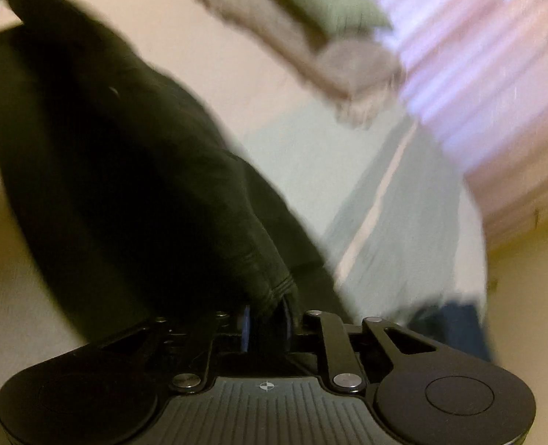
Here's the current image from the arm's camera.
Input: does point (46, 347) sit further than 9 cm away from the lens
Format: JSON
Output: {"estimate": true}
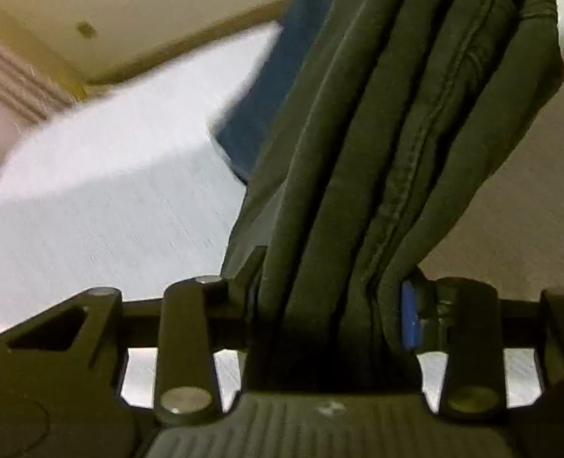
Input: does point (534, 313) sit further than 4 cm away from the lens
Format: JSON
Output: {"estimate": true}
